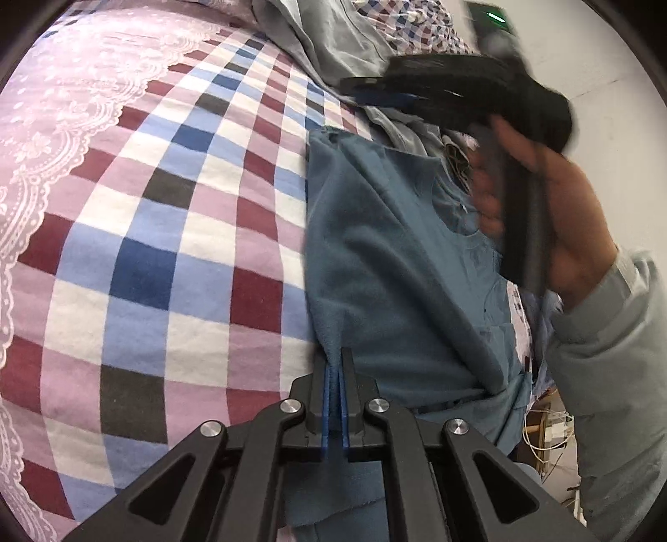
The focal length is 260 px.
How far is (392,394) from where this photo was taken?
5.59 inches

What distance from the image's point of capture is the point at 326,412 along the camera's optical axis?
80mm

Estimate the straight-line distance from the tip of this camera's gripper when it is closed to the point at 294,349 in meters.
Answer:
0.026

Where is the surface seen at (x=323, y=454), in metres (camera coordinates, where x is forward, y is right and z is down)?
(0.067, -0.002, 0.050)

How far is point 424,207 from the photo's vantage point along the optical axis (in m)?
0.298

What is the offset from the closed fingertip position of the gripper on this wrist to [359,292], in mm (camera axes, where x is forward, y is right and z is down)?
(12, 17, -33)

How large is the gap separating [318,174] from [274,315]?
0.361 feet

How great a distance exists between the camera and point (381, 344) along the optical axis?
0.141 metres

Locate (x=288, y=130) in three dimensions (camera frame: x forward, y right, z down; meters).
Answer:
(0.185, -0.034, -0.134)

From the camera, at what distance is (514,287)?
732 millimetres

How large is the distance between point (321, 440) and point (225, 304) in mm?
63

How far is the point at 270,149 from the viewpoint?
16.3 cm

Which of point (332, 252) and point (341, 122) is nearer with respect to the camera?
point (332, 252)

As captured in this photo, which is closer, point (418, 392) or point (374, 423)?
point (374, 423)

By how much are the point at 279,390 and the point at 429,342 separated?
115 millimetres

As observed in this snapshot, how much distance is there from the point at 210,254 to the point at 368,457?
9.7 cm

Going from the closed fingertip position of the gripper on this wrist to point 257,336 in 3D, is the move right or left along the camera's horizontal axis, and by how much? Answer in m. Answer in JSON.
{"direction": "left", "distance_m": 0.029}

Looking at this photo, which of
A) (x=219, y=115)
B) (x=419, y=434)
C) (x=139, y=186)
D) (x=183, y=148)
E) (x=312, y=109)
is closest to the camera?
(x=419, y=434)

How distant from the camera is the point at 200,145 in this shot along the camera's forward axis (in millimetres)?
123

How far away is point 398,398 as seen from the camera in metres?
0.145

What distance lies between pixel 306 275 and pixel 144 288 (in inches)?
3.05

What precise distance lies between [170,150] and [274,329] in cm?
11.4

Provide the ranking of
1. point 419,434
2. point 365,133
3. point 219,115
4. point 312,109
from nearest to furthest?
1. point 419,434
2. point 219,115
3. point 312,109
4. point 365,133

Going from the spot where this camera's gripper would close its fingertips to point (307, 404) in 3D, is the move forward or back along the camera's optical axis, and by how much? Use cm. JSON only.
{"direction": "back", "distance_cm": 4.7}

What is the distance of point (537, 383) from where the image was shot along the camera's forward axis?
58.7 cm

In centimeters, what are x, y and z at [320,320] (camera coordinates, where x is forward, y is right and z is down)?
(12.2, -0.4, 1.5)

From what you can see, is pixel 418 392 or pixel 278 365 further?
pixel 418 392
